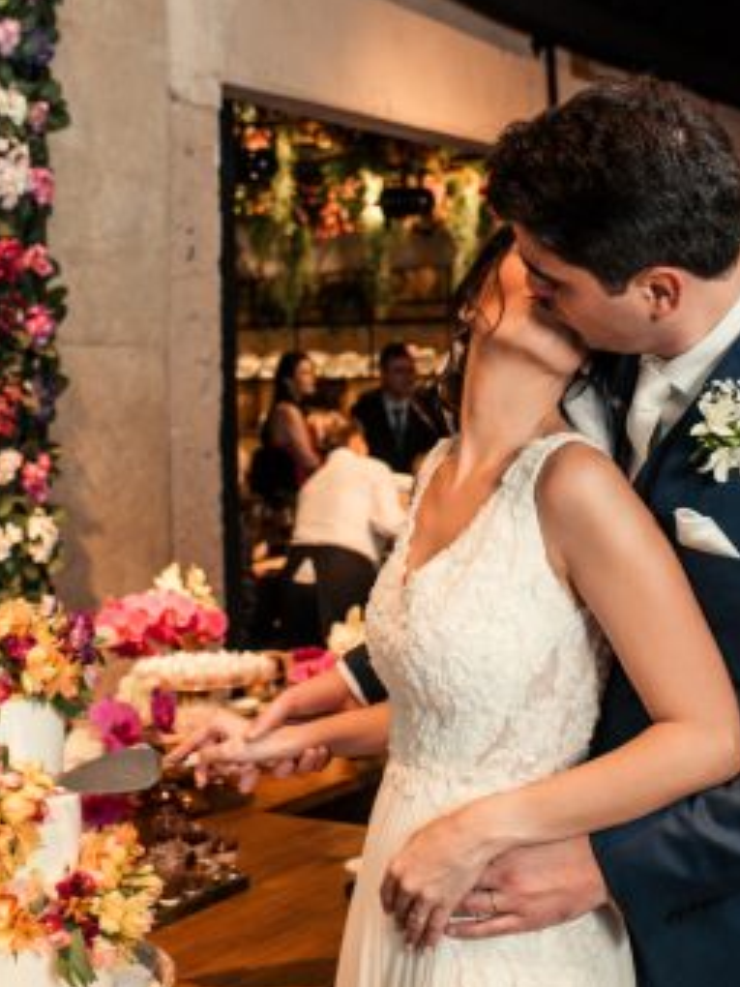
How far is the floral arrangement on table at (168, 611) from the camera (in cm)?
346.9
